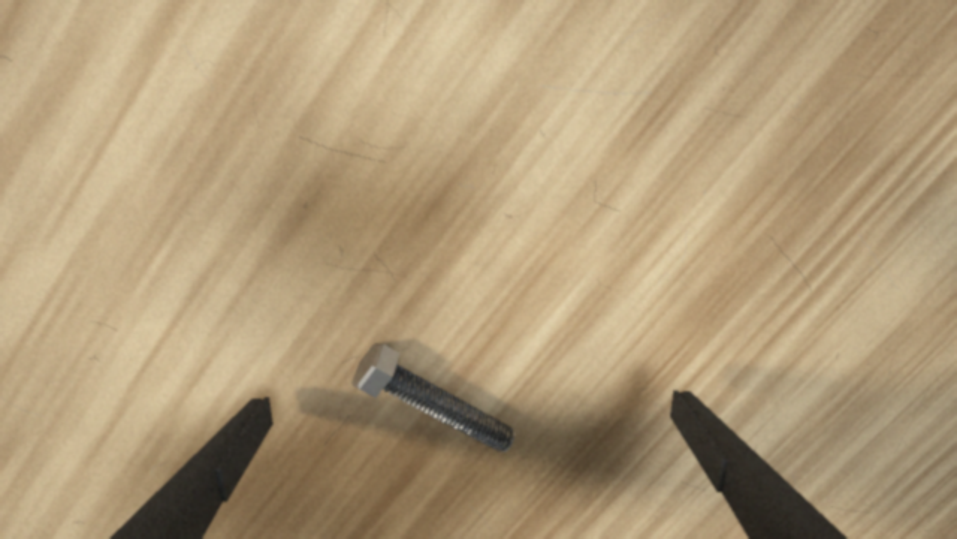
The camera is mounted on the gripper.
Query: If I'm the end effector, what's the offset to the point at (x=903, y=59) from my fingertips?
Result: right: 112 mm / up: 84 mm / forward: 28 mm
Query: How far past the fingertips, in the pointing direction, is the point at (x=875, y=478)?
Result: 41 mm
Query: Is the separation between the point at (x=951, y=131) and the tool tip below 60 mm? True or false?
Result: false
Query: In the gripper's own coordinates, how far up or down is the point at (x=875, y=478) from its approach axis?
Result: down: 58 mm
